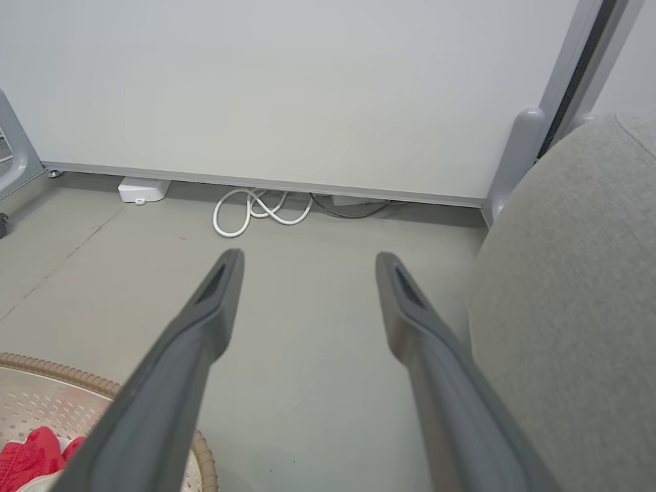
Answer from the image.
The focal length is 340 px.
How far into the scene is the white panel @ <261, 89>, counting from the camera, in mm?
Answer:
Somewhere near 528mm.
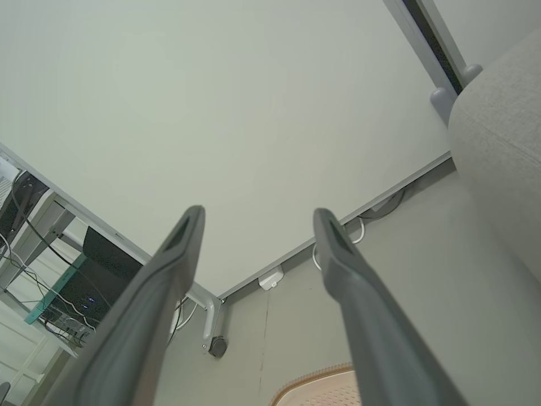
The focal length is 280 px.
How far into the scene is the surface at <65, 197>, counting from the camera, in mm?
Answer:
Somewhere near 828mm.
